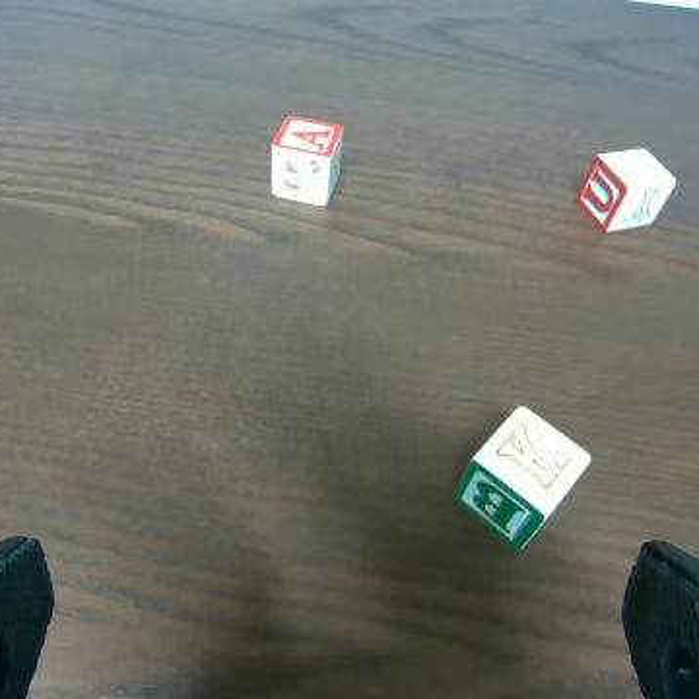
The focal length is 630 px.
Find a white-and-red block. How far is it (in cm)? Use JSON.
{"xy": [628, 185], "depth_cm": 31.0}
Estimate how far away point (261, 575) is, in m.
0.21
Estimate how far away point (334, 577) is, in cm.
20.9
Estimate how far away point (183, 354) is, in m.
0.26
